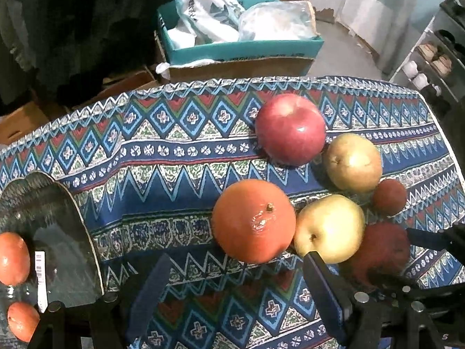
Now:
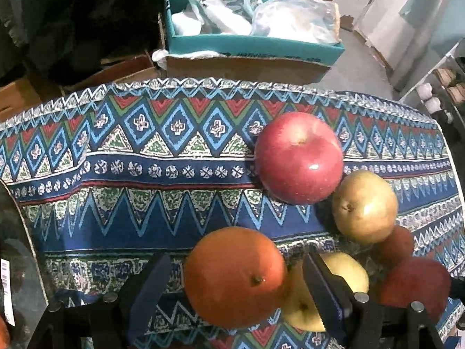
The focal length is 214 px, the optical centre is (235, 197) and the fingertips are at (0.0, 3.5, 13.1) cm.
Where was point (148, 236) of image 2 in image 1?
[179, 200]
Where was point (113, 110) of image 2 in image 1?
[139, 109]
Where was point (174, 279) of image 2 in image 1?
[203, 232]
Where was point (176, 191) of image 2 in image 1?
[198, 165]
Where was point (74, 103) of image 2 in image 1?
[99, 109]
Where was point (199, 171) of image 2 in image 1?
[214, 149]
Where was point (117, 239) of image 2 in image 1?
[154, 204]
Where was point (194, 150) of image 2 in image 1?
[207, 134]
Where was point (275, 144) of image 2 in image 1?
[269, 118]
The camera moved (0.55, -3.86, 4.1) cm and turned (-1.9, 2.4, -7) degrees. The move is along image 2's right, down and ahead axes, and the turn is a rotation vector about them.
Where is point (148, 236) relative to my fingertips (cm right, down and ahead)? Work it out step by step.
Same point in image 1: (179, 200)
Lens distortion: small
With the camera's turn undone = (179, 200) rotated by (1.9, -2.4, 7) degrees = (170, 185)
Shift in y = 185 - 236 = -51 px
Pixels from centre = 185 - 197 = -12 px
Depth = (focal length × move down - pixels from centre × move ahead) / shift = (214 × (-3.86) - (-12) × 4.1) / (-51) = (-826.04 - (-49.2)) / (-51) = -776.84 / (-51) = 15.2 cm
Right of the camera ≈ -6.6 cm
Down from the camera ≈ 3.0 cm
From the fingertips = (right, down, depth) - fingertips = (-6.6, 3.0, 15.2) - (0.0, 3.5, 13.1) = (-6.6, -0.5, 2.1) cm
Between the fingers? no
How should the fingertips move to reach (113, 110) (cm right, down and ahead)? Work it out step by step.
Same point in image 1: (139, 109)
Lens distortion: too large to triangulate
Depth by eye ≈ 14.9 cm
Right of the camera ≈ -10.3 cm
Down from the camera ≈ -7.3 cm
From the fingertips = (right, down, depth) - fingertips = (-10.3, -7.3, 14.9) - (0.0, 3.5, 13.1) = (-10.3, -10.8, 1.8) cm
Between the fingers? no
